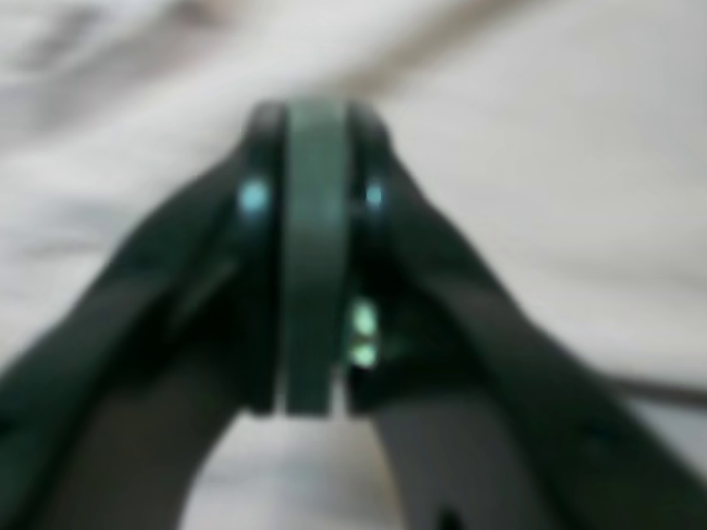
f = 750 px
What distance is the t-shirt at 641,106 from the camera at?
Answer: approx. 8.4 in
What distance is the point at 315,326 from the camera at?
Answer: approx. 3.8 in
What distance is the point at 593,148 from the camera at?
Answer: approx. 8.3 in
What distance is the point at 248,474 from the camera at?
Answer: approx. 7.5 in
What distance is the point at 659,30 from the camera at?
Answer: approx. 8.4 in
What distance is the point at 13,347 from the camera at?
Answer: approx. 7.1 in
